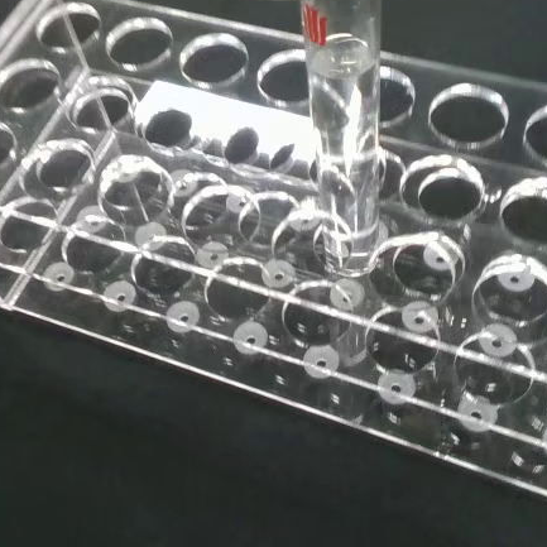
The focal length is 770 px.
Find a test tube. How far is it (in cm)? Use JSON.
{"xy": [342, 14], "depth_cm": 15.0}
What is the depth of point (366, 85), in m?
0.17
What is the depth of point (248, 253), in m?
0.22
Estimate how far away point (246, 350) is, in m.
0.24
